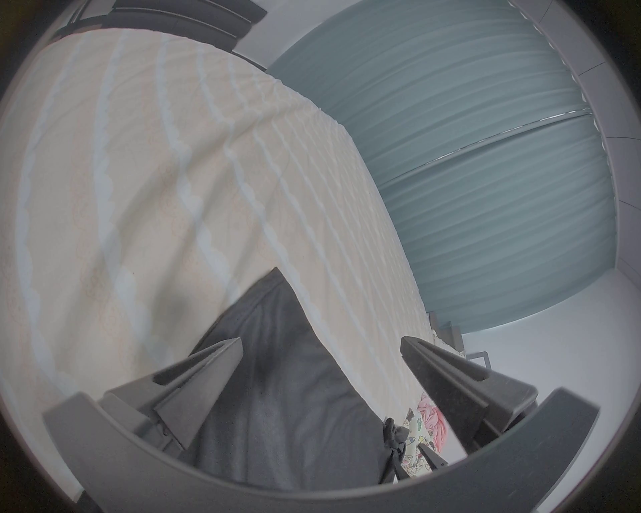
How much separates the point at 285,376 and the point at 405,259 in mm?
1017

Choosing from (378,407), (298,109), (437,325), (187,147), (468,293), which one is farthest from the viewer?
(437,325)

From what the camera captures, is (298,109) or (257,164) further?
(298,109)

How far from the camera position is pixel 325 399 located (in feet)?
0.56

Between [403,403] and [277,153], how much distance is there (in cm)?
66.5

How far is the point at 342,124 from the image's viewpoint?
47.63 inches

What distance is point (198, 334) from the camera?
10.4 cm

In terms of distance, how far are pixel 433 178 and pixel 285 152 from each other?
4.127 ft

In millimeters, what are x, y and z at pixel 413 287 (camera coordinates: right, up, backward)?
(539, -181, -921)

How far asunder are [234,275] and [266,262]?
41 millimetres

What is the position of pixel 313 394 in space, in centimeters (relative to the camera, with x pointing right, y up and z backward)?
(-0.7, -15.4, -16.2)

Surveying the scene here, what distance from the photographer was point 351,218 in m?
0.43

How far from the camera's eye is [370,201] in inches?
27.43

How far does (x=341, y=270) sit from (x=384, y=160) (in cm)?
125.6

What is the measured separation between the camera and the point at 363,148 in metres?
1.22

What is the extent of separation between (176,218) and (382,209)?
910mm

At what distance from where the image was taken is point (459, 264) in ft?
3.94

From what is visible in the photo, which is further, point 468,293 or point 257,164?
point 468,293

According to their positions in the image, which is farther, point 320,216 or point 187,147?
point 320,216

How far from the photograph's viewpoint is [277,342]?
154 millimetres

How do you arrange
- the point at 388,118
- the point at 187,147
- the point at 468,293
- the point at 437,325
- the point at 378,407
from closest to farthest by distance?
1. the point at 187,147
2. the point at 378,407
3. the point at 388,118
4. the point at 468,293
5. the point at 437,325

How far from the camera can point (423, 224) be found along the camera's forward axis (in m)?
1.24

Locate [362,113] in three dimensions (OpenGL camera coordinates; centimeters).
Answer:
(33.7, 113.4, -110.9)
